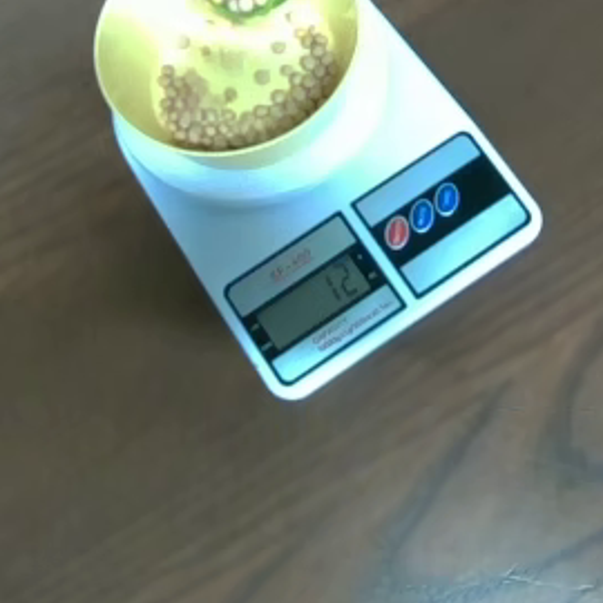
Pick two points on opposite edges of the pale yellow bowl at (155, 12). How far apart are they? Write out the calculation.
Physical span ≈ 11.7 cm
Edge pixels: (94, 42), (353, 56)
Apparent span = √((353 - 94)² + (56 - 42)²) = 259 px
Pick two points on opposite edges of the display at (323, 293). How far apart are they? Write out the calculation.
Physical span ≈ 5.2 cm
Edge pixels: (266, 333), (358, 270)
Apparent span = √((358 - 266)² + (333 - 270)²) = 112 px
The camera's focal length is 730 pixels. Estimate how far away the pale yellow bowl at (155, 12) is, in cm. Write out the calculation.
Distance = focal length × physical span / apparent span = 730 × 11.7 / 259 = 33.0 cm
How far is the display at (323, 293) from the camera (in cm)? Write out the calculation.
Distance = focal length × physical span / apparent span = 730 × 5.2 / 112 = 33.9 cm
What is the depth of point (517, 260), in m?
0.351
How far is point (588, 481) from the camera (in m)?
0.316
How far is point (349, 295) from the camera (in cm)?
33.7
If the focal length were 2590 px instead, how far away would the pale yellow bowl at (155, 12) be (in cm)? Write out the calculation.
Distance = focal length × physical span / apparent span = 2590 × 11.7 / 259 = 117.0 cm
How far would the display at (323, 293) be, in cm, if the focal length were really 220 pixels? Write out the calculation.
Distance = focal length × physical span / apparent span = 220 × 5.2 / 112 = 10.2 cm
